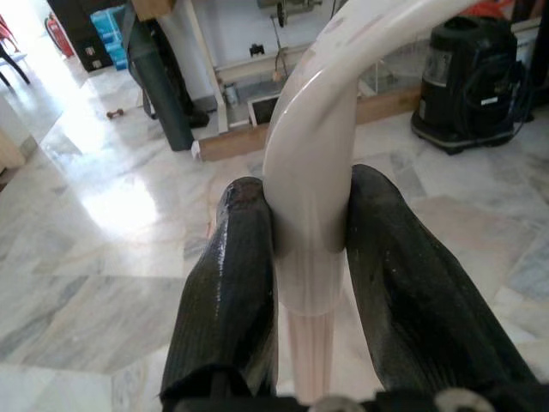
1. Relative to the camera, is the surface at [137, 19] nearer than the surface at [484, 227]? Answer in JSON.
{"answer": false}
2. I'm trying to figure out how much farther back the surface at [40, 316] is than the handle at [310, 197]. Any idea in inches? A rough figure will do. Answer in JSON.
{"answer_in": 39}
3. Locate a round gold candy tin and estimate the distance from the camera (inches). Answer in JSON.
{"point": null, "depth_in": null}
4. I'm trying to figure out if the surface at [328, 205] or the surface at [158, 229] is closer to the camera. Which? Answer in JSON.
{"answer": "surface at [328, 205]"}
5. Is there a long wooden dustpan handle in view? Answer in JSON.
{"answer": false}
